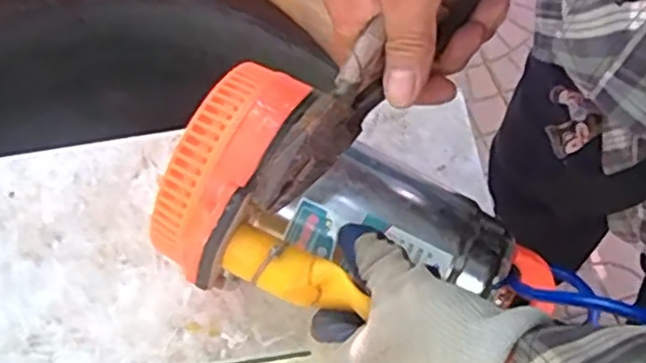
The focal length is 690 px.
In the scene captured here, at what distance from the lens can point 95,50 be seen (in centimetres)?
95.5

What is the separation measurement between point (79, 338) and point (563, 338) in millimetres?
348

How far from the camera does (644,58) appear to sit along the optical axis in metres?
0.291

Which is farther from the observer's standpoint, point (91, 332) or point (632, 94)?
point (91, 332)

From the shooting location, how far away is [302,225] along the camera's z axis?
392mm

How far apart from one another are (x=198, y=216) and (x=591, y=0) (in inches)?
8.51

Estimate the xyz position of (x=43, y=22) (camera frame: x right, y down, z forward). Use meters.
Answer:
(-0.352, -0.199, 0.886)

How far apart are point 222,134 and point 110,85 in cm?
71.1

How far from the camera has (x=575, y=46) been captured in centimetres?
31.0

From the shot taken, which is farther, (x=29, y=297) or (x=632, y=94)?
(x=29, y=297)

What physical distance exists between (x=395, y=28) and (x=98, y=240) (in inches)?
11.80

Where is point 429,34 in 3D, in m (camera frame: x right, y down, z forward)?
(0.051, -0.070, 0.336)

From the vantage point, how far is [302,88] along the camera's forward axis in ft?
1.379

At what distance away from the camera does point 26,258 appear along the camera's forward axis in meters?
0.513

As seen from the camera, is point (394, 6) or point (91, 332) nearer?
point (394, 6)

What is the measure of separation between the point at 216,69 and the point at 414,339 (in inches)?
28.44

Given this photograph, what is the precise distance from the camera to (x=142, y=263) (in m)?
0.507

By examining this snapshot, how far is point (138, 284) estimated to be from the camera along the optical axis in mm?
502

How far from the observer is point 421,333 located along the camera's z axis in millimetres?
303

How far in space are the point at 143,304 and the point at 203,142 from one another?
0.167m

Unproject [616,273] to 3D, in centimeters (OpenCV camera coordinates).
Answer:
(51.8, 16.3, 119.4)
